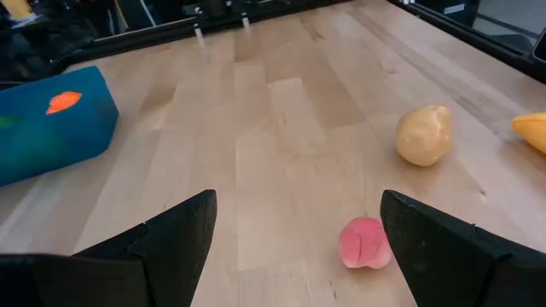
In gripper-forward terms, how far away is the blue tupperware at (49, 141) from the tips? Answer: 187 millimetres
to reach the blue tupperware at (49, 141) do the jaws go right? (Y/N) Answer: N
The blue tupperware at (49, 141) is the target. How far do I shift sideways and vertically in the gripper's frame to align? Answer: 256 millimetres to the left, 30 millimetres down
